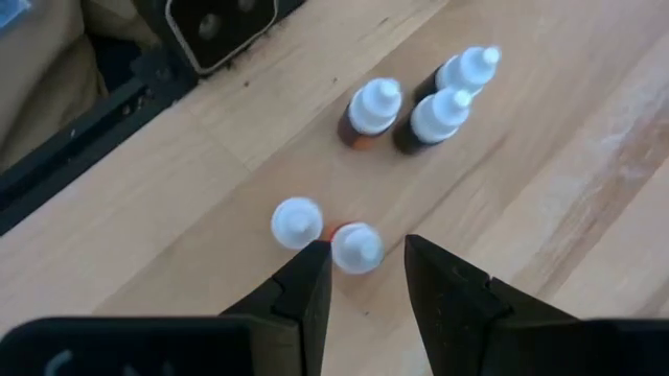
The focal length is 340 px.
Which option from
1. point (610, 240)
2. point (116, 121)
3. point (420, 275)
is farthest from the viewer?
point (610, 240)

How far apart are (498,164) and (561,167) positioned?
3.6cm

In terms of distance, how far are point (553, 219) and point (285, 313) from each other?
0.159 m

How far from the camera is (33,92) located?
5.98 inches

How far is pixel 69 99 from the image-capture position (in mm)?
151

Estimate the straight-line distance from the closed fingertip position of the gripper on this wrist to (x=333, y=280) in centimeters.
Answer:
4.5

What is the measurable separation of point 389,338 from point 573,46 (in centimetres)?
18.0

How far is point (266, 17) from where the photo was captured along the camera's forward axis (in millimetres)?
139

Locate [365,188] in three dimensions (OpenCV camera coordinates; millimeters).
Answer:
(13, -1, 155)

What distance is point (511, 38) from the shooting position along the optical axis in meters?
0.177

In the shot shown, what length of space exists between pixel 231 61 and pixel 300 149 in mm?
50

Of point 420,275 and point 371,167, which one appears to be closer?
point 420,275

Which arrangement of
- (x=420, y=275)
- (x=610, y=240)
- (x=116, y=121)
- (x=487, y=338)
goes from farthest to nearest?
(x=610, y=240)
(x=116, y=121)
(x=420, y=275)
(x=487, y=338)

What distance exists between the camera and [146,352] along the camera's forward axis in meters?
0.037

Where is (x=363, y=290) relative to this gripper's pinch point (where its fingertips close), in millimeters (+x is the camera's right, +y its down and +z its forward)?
(1, 25, 40)

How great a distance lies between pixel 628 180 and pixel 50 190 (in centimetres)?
27.1

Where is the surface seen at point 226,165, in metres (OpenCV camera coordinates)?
(-0.047, -0.011, 0.146)

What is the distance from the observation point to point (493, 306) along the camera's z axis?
0.206 feet

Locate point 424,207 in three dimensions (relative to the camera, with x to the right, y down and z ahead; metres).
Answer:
(0.041, 0.008, 0.158)

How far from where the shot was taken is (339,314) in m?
0.146

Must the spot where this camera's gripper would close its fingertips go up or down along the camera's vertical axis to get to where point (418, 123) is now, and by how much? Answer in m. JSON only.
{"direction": "up", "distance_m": 0.044}

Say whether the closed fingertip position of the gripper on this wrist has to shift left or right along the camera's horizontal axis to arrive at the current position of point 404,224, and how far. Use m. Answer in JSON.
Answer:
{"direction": "right", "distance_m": 0.020}

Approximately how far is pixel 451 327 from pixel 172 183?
120 millimetres

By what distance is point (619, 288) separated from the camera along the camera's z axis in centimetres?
16.9

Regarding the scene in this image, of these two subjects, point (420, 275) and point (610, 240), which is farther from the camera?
point (610, 240)

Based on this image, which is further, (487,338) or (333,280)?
(333,280)

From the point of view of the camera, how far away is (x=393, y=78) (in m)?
0.164
